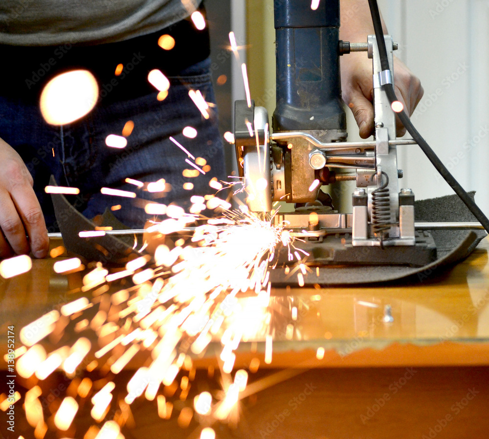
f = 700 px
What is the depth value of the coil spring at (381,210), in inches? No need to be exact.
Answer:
The coil spring at (381,210) sits about 27 in away.
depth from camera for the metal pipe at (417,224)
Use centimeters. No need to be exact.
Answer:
About 78 cm.
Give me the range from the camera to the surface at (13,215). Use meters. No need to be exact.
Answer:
Approximately 0.78 m.
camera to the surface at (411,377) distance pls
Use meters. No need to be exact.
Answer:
Its depth is about 0.56 m.
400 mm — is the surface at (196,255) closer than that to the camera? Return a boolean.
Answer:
false
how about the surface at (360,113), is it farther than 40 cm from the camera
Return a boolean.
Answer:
true
